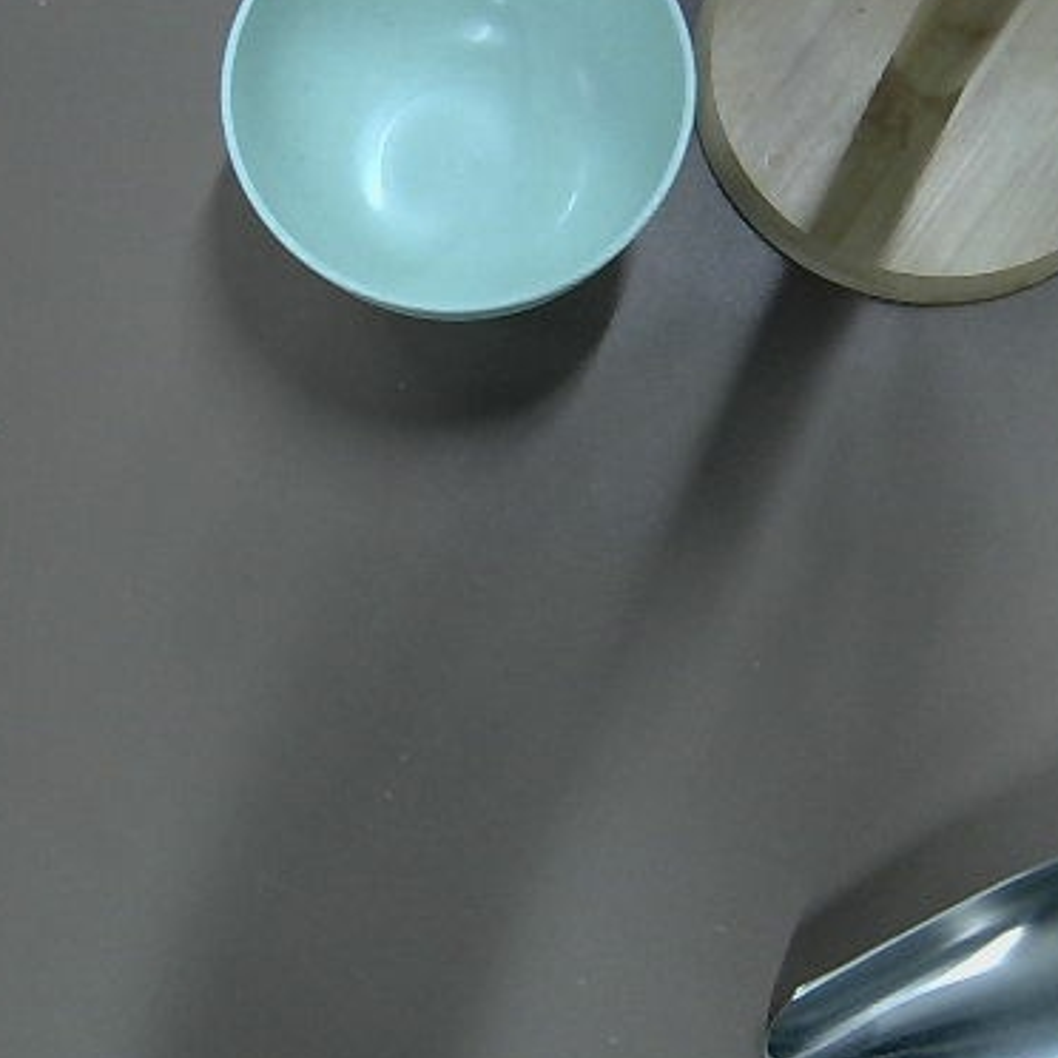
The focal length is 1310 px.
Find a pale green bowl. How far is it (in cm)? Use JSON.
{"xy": [459, 81], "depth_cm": 42.1}
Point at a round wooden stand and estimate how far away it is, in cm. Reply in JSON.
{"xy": [959, 194], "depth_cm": 40.9}
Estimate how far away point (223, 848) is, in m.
0.396
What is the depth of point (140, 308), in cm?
42.5
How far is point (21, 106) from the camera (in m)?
0.438
